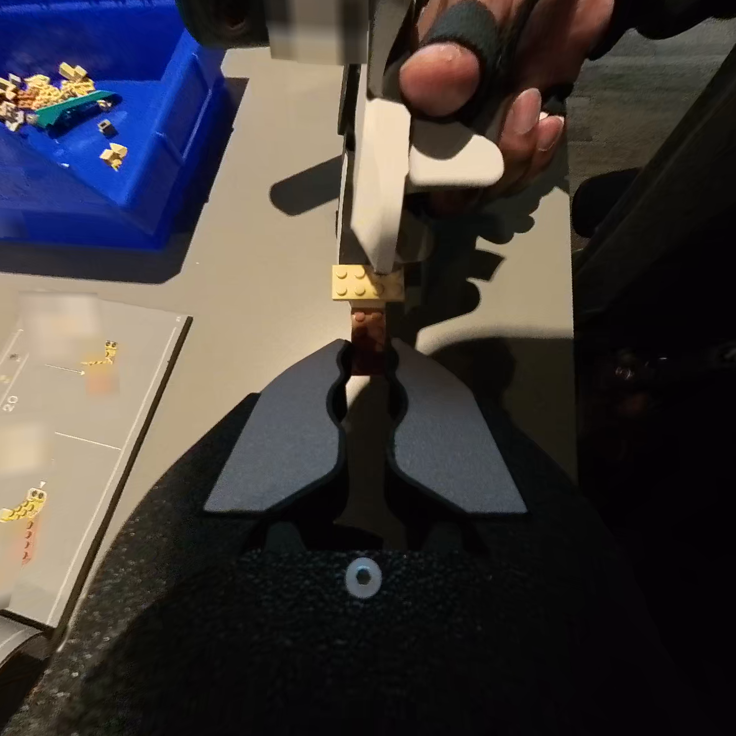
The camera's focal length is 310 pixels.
Input: Compute the depth of the grey table at (254, 223) in camera coordinates. Answer in a sentence.
Output: That's 233 millimetres.
Input: From this vantage point, how far off is pixel (526, 207)? Answer in a sentence.
Output: I'd say 215 millimetres.
Input: What's the distance to the tan plate at (359, 287) from the camera position? Tell me briefly.
Output: About 133 millimetres.
